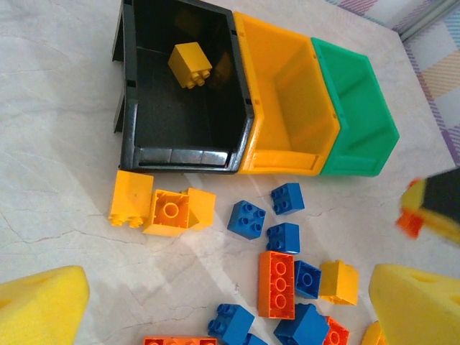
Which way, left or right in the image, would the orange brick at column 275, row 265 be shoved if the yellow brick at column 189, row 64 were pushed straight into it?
right
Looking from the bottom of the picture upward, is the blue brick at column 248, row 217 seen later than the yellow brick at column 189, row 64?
no
